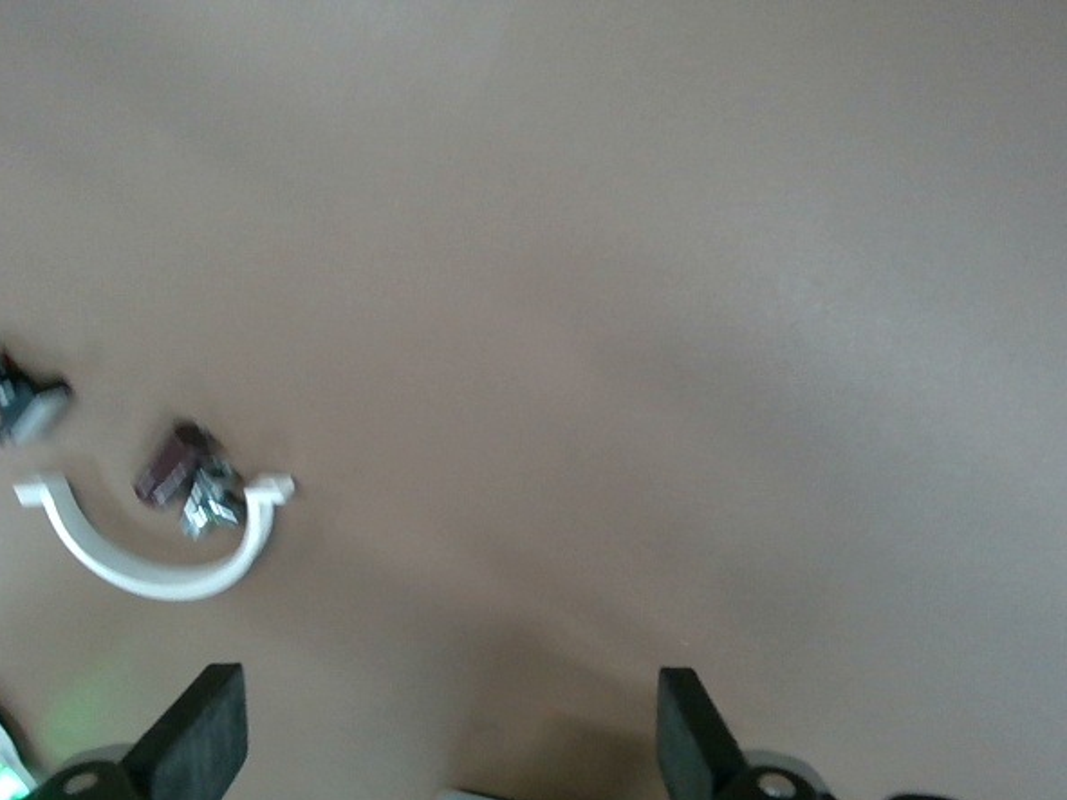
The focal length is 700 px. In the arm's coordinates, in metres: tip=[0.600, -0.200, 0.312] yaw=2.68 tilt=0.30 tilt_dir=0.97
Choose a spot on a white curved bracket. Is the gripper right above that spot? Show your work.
White curved bracket: at (150, 578)
Going straight down, the gripper lands at: (497, 353)
Offset right in the image ≈ -0.268 m
Offset up in the image ≈ -0.170 m
Image right, in the arm's axes = (cos(yaw), sin(yaw)) = (cos(2.68), sin(2.68)) = (-0.895, 0.445)
Image up, in the arm's axes = (-sin(yaw), cos(yaw)) = (-0.445, -0.895)
Move = offset right · image right + offset up · image up = -0.268 · (-0.895, 0.445) + (-0.170) · (-0.445, -0.895) = (0.316, 0.033) m
New position = tip + move = (0.600, -0.200) + (0.316, 0.033) = (0.916, -0.167) m
Distance to move = √(0.316² + 0.033²) = 0.318 m
Lined up (within 0.02 m)? 0.318 ≥ 0.02, so no
